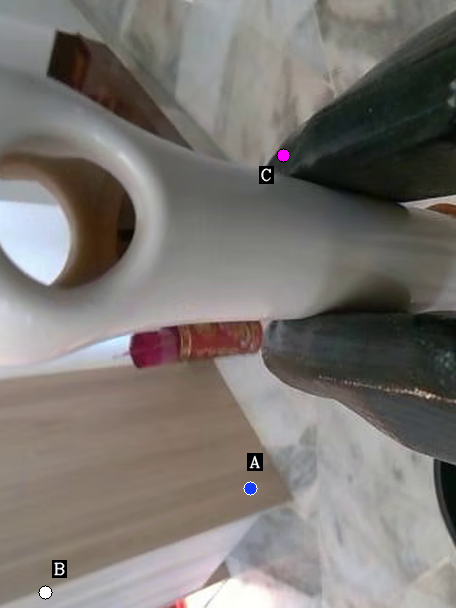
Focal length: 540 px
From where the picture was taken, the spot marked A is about 118.7 cm away.
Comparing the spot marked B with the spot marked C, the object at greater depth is the spot marked B.
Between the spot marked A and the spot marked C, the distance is 118.7 cm.
